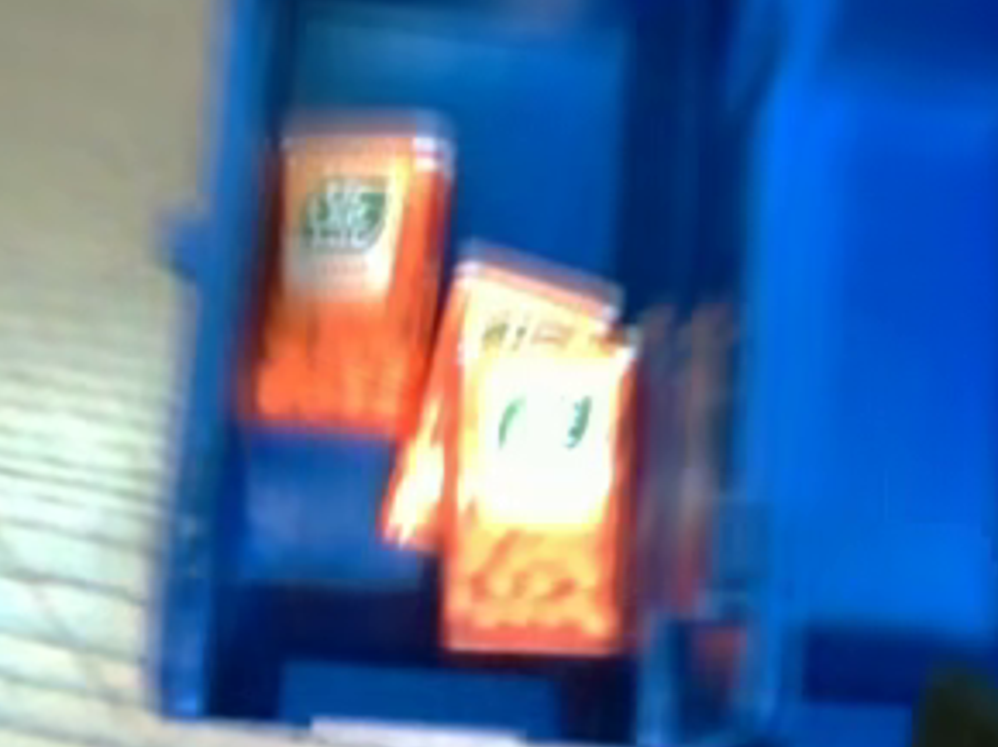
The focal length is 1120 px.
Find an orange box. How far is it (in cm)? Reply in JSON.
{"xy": [535, 586], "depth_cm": 23.3}
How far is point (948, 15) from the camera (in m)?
0.240
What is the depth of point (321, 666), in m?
0.236
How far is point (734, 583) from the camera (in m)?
0.187
